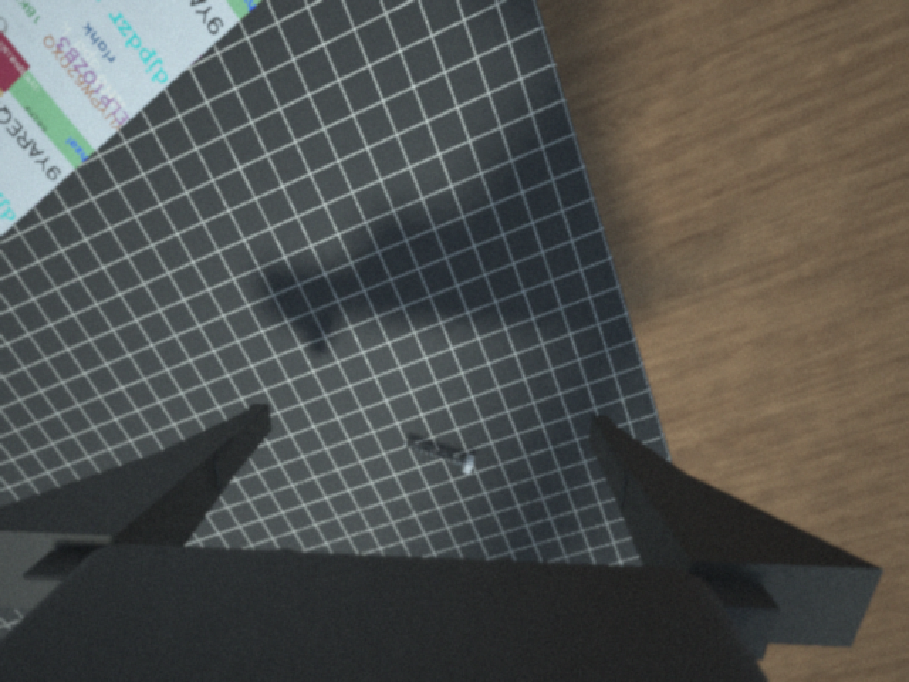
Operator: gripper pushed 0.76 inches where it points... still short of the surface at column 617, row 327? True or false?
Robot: true
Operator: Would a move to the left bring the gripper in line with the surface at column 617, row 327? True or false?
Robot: false
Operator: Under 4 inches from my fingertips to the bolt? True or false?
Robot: true
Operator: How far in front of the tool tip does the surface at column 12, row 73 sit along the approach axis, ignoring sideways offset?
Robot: The approach-axis offset between the TCP and the surface at column 12, row 73 is 1.4 inches.
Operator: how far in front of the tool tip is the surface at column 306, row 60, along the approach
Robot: Along the tool axis, the surface at column 306, row 60 sits beyond the tool tip by 1.5 inches.
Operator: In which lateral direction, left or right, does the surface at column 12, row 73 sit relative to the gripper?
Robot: The side of the gripper that the surface at column 12, row 73 is on is the left.
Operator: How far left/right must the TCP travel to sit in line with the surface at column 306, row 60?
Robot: Compared with the fingertips, the surface at column 306, row 60 sits off to the side by 1.5 inches to the left.
